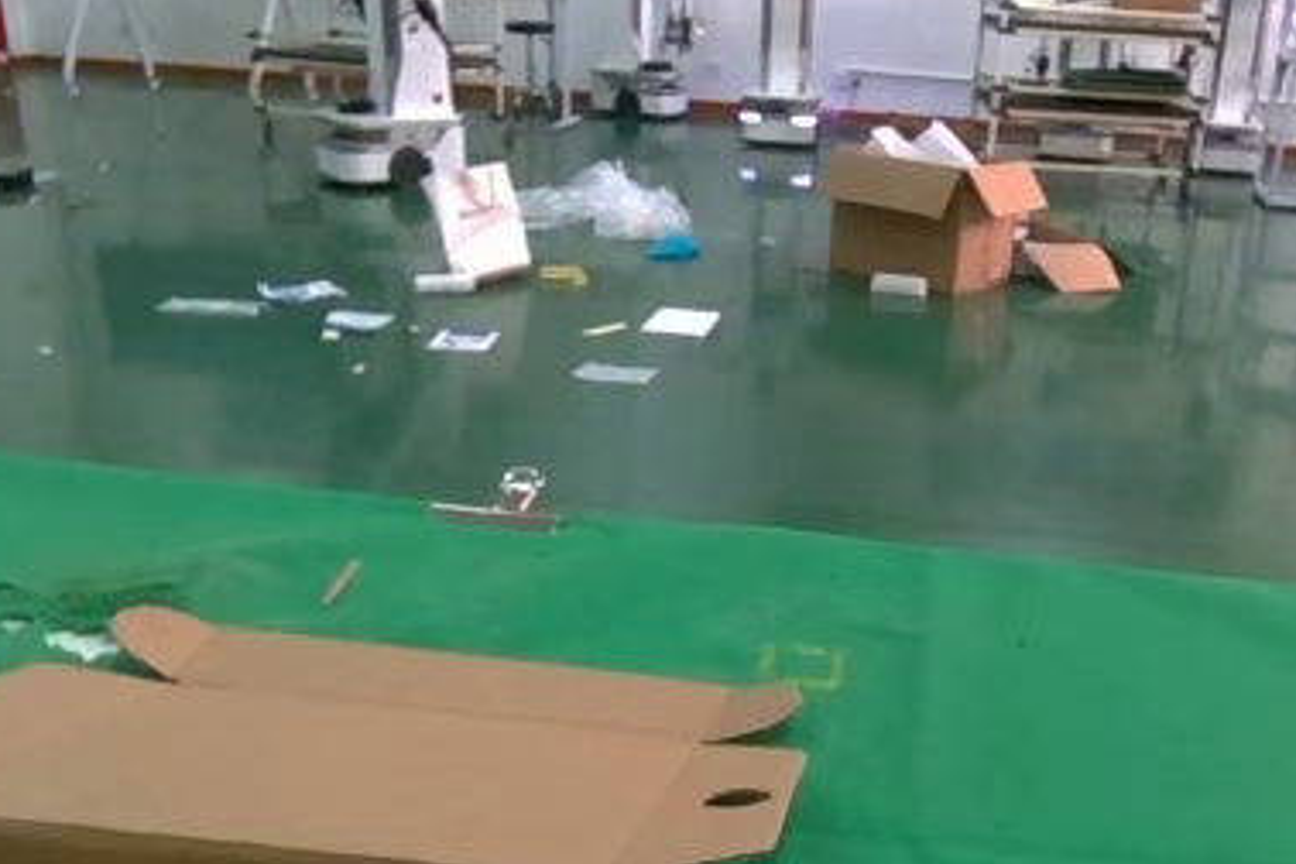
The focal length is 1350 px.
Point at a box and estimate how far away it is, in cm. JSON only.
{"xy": [924, 221], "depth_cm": 400.5}
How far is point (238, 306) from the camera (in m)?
3.52
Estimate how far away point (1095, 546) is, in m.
2.62
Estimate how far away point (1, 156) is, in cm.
471.3
